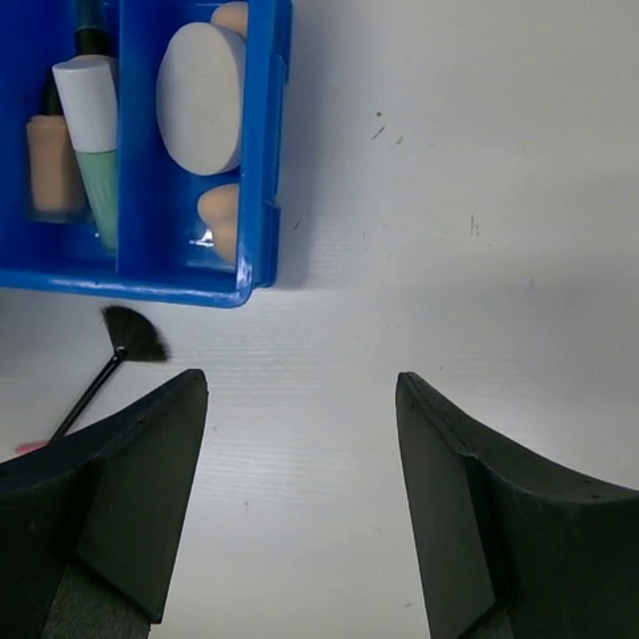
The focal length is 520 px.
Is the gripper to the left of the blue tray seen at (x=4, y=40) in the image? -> no
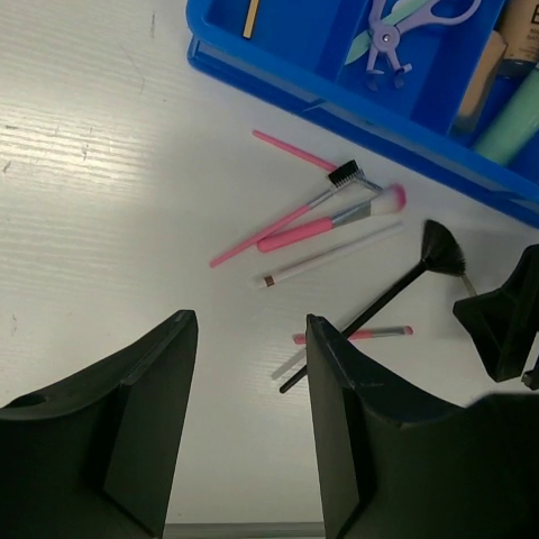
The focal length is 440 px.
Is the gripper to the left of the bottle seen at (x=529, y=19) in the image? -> yes
